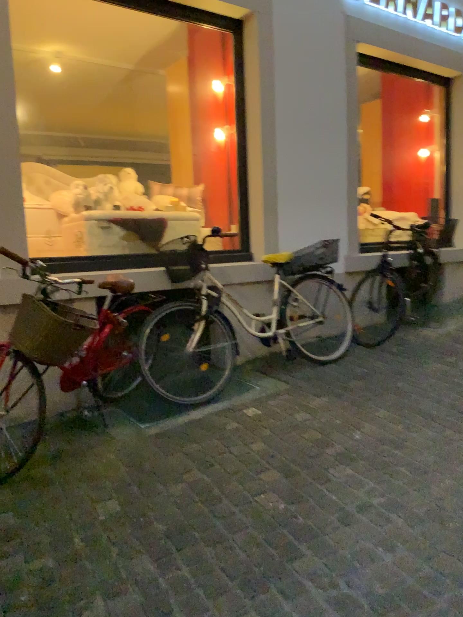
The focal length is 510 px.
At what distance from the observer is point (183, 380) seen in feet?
11.1

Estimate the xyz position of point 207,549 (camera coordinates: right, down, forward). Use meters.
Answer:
(-0.09, 0.93, 1.93)

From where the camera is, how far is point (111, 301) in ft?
11.9

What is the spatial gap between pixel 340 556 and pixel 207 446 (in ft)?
3.46

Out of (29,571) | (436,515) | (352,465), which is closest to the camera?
(29,571)

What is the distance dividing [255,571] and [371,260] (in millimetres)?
3405

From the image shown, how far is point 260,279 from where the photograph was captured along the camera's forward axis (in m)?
4.03

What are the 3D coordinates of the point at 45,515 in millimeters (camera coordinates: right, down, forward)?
(-790, 917, 2188)

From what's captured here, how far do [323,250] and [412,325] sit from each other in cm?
157

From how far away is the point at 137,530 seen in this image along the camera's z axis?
2.07 metres

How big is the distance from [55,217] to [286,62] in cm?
234

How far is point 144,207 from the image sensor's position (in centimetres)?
389

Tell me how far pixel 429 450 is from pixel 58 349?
189cm

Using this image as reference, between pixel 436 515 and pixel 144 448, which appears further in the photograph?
pixel 144 448

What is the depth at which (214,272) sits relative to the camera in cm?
401

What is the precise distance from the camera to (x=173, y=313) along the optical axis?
3514 millimetres

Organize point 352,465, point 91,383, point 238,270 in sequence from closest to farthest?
point 352,465
point 91,383
point 238,270

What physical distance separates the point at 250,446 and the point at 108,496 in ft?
2.55

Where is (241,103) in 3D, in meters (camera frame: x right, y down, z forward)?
(0.09, -1.61, 4.16)

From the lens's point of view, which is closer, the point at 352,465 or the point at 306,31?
the point at 352,465

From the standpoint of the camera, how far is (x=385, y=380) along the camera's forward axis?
351 centimetres

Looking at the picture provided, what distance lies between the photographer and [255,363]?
4.05 meters

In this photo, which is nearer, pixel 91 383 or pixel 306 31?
pixel 91 383
